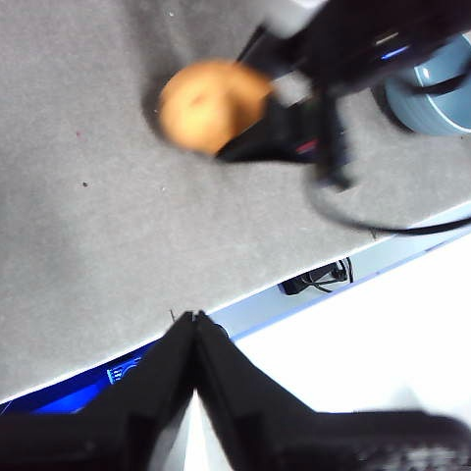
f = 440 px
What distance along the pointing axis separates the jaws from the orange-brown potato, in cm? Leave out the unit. 20.4
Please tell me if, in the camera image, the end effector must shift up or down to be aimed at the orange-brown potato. up
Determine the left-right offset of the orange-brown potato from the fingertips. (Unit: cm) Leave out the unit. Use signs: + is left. -1.2
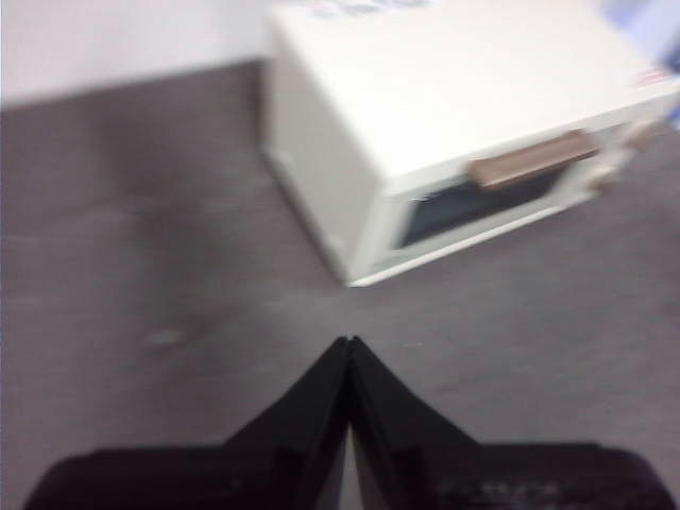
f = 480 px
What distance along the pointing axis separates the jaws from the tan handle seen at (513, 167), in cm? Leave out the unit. 29.6
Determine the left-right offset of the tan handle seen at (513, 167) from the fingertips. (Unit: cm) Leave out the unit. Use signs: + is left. -13.6
